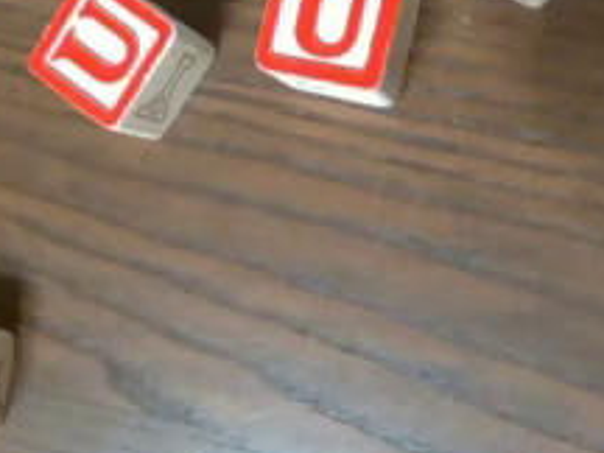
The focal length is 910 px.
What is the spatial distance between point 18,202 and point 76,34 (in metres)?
0.060

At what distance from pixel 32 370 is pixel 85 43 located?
97 mm

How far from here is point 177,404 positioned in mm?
246

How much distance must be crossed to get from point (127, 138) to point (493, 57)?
0.100 metres

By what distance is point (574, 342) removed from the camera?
0.222 m

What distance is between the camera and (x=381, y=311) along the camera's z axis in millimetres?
233

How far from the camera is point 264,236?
0.241 metres

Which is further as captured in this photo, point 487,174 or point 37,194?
point 37,194

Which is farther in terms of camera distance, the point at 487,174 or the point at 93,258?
the point at 93,258

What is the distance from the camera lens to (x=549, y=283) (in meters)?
0.224

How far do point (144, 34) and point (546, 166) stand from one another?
0.337 feet

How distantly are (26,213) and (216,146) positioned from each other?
6.0cm

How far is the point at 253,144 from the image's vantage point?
0.241 m

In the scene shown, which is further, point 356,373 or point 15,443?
point 15,443

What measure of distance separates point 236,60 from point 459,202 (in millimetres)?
70

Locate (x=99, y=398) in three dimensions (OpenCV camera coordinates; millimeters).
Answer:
(-57, 48, 252)

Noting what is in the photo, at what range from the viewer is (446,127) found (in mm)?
229

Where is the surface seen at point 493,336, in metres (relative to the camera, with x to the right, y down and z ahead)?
(0.047, 0.027, 0.227)

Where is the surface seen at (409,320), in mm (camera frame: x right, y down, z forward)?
(27, 24, 232)

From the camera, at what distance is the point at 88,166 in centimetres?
25.3

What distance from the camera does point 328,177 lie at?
9.31 inches
